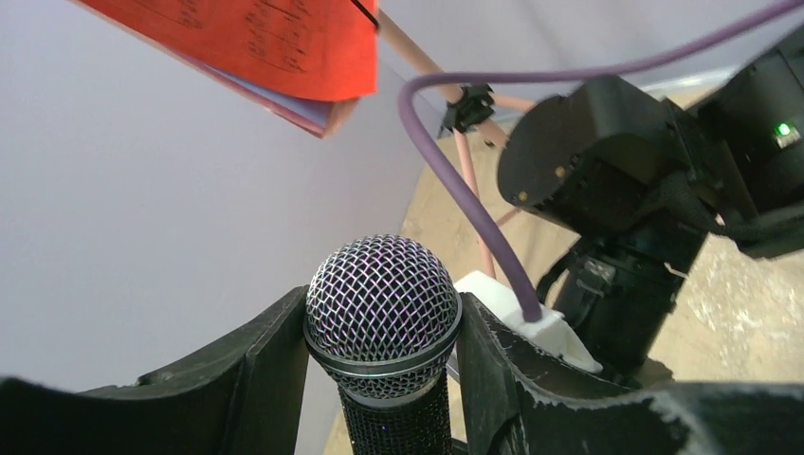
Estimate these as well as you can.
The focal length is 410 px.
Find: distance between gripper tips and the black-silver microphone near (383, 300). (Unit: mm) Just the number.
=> 29
